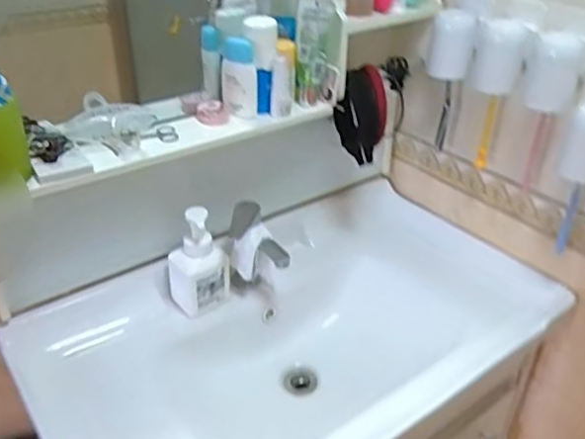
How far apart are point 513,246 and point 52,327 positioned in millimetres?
788

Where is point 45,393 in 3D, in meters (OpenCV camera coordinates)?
(-0.334, 0.235, 0.780)

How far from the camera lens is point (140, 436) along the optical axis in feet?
2.559

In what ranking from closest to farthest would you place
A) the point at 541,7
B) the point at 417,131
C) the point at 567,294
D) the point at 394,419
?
the point at 394,419 < the point at 541,7 < the point at 567,294 < the point at 417,131

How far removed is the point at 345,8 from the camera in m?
0.892

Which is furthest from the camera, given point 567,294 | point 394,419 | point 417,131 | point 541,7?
point 417,131

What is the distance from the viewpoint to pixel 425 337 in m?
1.048

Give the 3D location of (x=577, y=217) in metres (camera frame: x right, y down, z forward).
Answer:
(0.452, -0.004, 0.920)

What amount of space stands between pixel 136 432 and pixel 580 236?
0.735m

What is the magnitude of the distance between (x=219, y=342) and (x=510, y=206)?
558 mm

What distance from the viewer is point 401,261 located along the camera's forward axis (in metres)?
1.140

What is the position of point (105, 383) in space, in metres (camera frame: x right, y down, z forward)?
(-0.270, 0.236, 0.831)

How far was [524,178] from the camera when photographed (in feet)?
3.102

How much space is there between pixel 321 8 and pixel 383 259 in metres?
0.504

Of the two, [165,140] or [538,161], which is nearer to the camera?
[165,140]

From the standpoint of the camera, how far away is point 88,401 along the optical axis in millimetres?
797

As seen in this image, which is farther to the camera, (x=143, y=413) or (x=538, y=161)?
(x=538, y=161)

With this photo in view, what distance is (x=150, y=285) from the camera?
3.125ft

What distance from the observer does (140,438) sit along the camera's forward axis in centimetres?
77.6

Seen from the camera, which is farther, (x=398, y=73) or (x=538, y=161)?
(x=398, y=73)

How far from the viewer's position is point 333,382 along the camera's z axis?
3.300 feet

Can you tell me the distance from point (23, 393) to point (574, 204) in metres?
0.834
